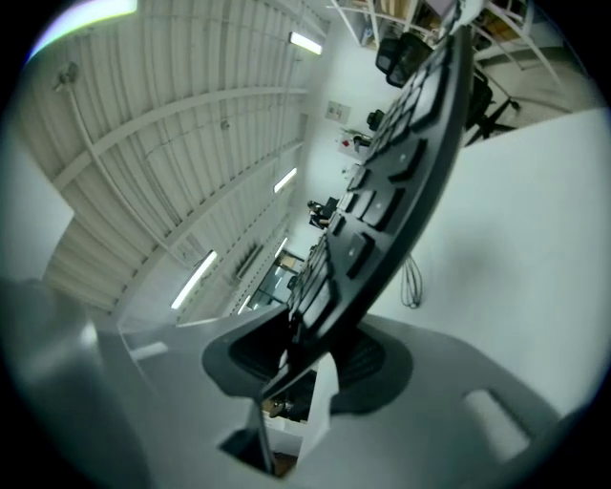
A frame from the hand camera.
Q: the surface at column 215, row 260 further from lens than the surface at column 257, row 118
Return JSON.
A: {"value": true}
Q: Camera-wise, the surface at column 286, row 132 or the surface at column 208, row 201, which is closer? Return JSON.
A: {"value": "surface at column 208, row 201"}
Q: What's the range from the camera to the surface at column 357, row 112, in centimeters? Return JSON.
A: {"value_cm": 257}
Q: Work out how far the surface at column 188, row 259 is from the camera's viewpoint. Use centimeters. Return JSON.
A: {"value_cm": 216}
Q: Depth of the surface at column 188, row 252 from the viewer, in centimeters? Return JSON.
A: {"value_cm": 210}
